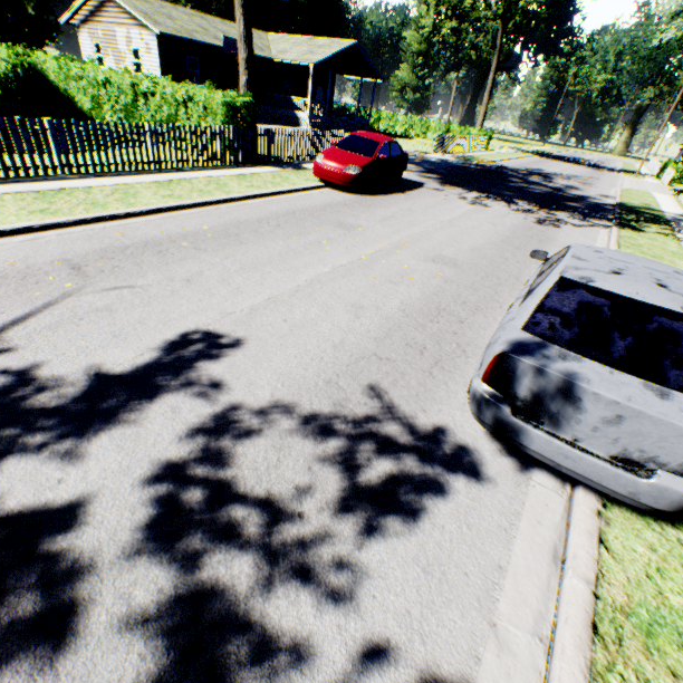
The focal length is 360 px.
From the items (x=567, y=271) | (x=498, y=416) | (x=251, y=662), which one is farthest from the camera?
(x=567, y=271)

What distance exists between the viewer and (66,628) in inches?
80.8

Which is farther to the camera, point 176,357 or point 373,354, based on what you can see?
point 373,354

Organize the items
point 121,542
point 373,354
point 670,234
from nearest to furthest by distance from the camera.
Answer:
point 121,542
point 373,354
point 670,234

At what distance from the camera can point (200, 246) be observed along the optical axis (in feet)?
22.2

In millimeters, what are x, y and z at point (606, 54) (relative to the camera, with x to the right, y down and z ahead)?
(52392, -56757, 69732)

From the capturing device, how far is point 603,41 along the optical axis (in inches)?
2723

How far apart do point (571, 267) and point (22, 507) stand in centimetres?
512

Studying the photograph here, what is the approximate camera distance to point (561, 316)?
3232mm

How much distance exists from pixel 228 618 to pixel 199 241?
6.33 m

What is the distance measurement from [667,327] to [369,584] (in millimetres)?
3161

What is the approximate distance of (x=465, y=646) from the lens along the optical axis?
2.24m

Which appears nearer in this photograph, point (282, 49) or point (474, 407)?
point (474, 407)

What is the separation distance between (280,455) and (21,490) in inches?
74.3

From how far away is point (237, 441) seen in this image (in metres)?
3.25

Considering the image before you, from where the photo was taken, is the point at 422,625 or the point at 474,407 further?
the point at 474,407

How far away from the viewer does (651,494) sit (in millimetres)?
2699

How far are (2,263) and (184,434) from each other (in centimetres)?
457

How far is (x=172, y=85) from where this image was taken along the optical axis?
13043 mm

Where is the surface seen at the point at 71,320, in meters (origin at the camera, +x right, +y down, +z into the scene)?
(-3.28, -0.25, 4.36)

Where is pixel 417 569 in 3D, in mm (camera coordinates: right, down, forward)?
(549, 1630, 2567)

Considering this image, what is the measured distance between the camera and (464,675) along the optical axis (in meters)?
2.12

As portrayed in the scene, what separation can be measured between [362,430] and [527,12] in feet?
155
